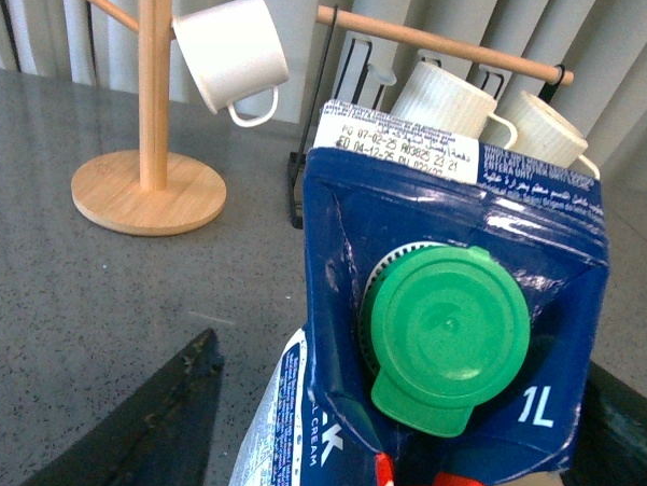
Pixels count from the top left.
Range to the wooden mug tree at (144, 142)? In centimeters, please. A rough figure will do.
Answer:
35 centimeters
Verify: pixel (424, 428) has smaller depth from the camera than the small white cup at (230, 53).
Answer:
yes
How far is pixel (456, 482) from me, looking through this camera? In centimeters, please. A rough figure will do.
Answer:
7 centimeters
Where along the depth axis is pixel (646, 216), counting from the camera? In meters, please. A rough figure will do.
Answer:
0.70 meters
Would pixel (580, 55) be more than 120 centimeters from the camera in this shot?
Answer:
no
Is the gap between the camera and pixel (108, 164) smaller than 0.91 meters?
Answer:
yes
